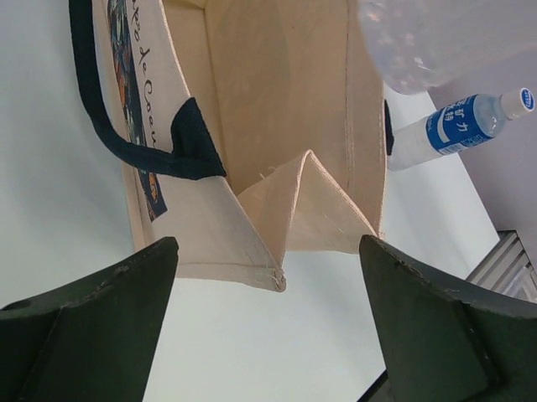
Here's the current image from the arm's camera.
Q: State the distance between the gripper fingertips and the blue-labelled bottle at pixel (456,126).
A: I estimate 38.3 cm.
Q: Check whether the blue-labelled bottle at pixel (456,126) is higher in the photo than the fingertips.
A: Yes.
